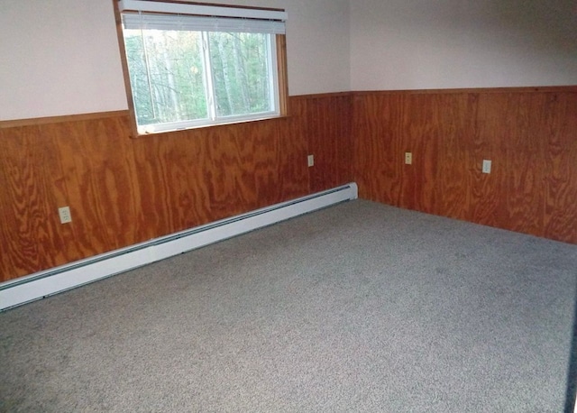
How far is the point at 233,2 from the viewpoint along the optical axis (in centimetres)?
300

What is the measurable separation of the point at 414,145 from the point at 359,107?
2.25ft

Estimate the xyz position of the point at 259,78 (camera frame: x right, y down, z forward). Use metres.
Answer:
(-0.24, -1.07, 3.44)

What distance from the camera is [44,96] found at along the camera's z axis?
7.82 ft

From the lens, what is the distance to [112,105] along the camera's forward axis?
103 inches

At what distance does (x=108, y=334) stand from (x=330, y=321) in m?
1.12

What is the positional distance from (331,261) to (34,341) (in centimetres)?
173

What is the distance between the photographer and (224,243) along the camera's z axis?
3199 millimetres

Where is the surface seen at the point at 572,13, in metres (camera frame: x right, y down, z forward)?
(1.76, -1.19, 2.57)

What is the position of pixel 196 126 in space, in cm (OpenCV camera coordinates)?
(-67, -59, 305)

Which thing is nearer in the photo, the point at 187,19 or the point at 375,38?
the point at 187,19

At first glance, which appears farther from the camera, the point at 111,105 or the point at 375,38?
the point at 375,38

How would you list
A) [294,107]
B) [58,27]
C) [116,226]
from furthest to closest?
[294,107]
[116,226]
[58,27]

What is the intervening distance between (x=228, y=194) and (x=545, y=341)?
90.2 inches

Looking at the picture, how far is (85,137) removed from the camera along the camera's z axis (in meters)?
2.57

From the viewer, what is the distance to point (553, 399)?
1.53 metres

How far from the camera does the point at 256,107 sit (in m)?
3.48

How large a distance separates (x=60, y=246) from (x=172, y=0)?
174 centimetres

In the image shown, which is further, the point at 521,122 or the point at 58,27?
the point at 521,122

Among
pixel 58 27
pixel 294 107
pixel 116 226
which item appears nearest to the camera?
pixel 58 27

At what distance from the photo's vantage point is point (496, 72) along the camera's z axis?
9.85ft

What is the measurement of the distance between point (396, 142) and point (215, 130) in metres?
1.65

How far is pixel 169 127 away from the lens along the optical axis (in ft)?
9.69
